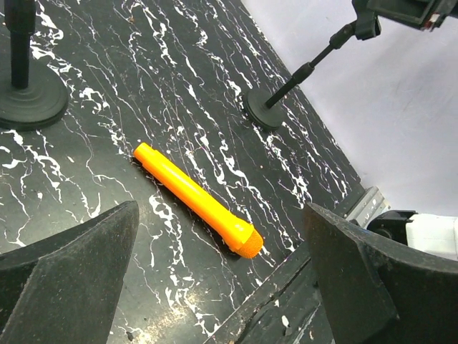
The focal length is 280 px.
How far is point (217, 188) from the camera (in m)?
0.475
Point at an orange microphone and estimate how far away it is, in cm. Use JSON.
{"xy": [239, 234], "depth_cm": 40.5}
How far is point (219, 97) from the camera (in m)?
0.579
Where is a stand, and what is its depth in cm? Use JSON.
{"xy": [33, 96], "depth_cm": 35.2}
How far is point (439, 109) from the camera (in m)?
0.618
